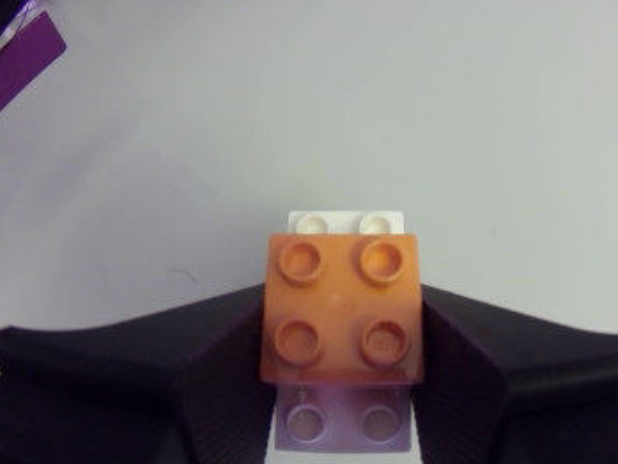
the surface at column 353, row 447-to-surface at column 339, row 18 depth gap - 224 millimeters
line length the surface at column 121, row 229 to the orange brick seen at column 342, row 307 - 225 millimeters
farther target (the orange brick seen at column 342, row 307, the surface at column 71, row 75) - the surface at column 71, row 75
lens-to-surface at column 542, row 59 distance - 251 millimeters
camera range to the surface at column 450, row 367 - 66 millimeters
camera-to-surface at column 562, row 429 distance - 38 millimeters
